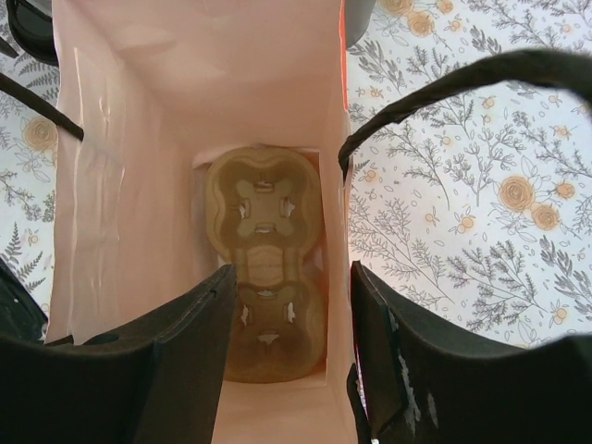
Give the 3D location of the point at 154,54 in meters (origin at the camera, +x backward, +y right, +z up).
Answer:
(-0.188, -0.074, 0.090)

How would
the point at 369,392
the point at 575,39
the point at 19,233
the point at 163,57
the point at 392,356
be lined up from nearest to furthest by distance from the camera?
the point at 392,356 → the point at 369,392 → the point at 163,57 → the point at 19,233 → the point at 575,39

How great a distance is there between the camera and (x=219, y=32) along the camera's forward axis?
17.5cm

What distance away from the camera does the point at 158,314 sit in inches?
3.65

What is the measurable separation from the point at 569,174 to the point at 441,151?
0.147 metres

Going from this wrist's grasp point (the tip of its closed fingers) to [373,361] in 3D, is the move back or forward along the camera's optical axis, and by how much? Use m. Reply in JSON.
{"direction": "back", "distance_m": 0.044}

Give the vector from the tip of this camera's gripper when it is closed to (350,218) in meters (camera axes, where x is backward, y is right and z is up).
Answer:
(-0.242, 0.059, 0.027)

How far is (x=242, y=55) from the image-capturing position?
7.52 inches

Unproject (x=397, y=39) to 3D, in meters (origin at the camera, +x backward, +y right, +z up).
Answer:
(-0.416, 0.116, 0.215)

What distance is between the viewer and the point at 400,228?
1.286 ft

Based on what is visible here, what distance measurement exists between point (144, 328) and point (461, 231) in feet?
1.239

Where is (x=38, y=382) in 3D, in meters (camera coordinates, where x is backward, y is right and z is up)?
(-0.041, -0.029, -0.018)

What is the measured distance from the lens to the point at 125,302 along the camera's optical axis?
0.622 feet

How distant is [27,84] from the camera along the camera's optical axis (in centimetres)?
39.8

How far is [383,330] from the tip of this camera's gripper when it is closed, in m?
0.062

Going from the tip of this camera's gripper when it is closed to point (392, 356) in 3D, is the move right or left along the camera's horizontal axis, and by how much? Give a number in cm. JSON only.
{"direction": "right", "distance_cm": 2.4}

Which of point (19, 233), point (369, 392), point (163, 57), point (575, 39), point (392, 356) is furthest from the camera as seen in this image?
point (575, 39)

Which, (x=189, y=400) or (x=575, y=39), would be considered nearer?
(x=189, y=400)

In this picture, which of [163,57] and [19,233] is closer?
[163,57]

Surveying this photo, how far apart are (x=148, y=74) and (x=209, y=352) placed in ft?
0.547

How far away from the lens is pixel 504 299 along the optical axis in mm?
386

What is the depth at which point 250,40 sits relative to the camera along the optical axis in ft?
0.589

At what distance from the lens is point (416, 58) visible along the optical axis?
1.356 feet

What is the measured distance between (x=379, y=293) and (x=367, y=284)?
11 mm

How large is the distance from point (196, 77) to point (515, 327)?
0.392m

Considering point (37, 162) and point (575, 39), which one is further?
point (575, 39)

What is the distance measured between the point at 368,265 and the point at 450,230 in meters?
0.097
